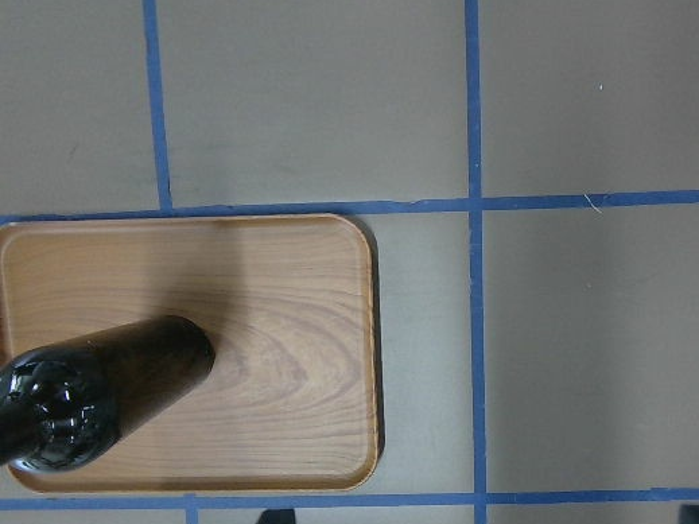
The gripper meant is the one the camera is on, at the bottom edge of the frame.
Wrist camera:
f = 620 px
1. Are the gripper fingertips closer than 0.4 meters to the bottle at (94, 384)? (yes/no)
yes
